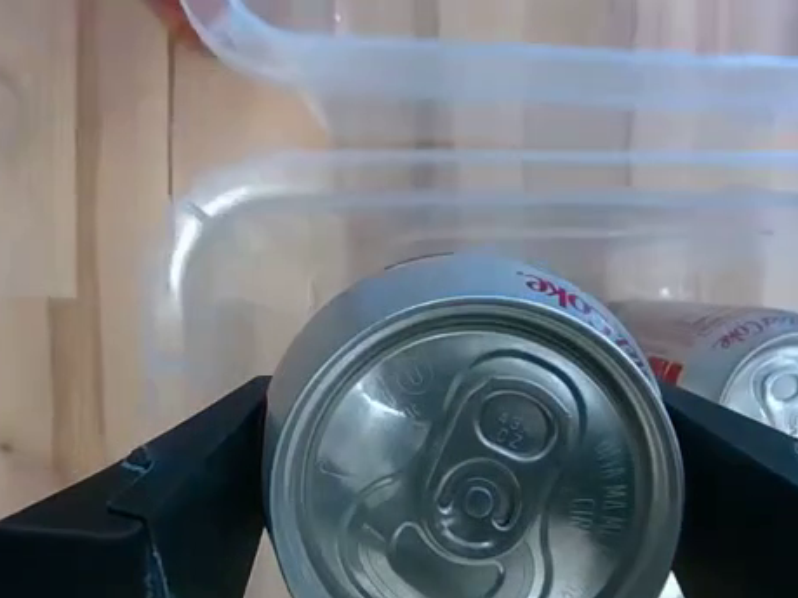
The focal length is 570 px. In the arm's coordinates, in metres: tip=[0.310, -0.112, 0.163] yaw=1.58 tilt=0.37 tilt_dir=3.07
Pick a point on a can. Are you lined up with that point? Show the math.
Can: at (472, 471)
Where the gripper would land: (461, 407)
Gap right in the image ≈ -0.002 m
Gap up in the image ≈ -0.004 m
Image right, in the arm's axes = (cos(yaw), sin(yaw)) = (cos(1.58), sin(1.58)) = (-0.009, 1.000)
Image up, in the arm's axes = (-sin(yaw), cos(yaw)) = (-1.000, -0.009)
Move = gap right × image right + gap up × image up = -0.002 × (-0.009, 1.000) + (-0.004) × (-1.000, -0.009) = (0.004, -0.002) m
Goal = tip + move = (0.310, -0.112) + (0.004, -0.002) = (0.314, -0.114) m
Distance to move = √(0.004² + (-0.002)²) = 0.004 m
Lined up (within 0.02 m)? 0.004 < 0.02, so yes
